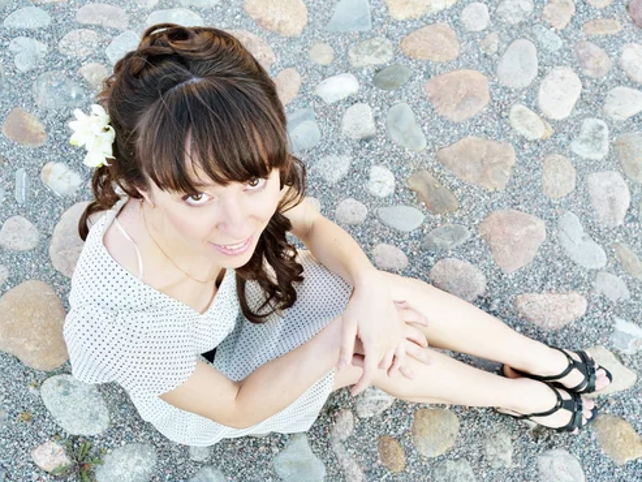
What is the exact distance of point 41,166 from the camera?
8.86 feet

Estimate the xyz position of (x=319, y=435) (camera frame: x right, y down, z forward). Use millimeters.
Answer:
(-4, 609, 2389)

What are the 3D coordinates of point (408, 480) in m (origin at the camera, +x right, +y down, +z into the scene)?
(0.27, 0.73, 2.33)

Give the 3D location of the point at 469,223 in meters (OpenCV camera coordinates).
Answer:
(0.52, -0.06, 2.66)

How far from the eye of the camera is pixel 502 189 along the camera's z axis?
2701 millimetres

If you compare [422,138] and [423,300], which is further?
[422,138]

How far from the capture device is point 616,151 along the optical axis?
2742 millimetres

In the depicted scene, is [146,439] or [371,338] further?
[146,439]

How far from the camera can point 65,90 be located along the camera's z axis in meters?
2.82

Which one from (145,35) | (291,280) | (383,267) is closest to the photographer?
(145,35)

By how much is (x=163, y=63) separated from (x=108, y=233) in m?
0.53

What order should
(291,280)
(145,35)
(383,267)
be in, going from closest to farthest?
(145,35), (291,280), (383,267)

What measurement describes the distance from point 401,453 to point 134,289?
1037 millimetres

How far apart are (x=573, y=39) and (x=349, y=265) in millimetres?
1502

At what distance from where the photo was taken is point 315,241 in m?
2.17

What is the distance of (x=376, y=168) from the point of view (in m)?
2.73

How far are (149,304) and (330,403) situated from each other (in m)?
0.83

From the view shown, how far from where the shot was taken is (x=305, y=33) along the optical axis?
2.95 m

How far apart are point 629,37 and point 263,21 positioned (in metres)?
1.42

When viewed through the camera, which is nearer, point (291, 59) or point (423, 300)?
point (423, 300)

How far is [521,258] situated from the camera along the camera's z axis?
260cm

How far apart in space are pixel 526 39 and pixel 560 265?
0.91m

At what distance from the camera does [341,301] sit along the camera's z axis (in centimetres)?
220
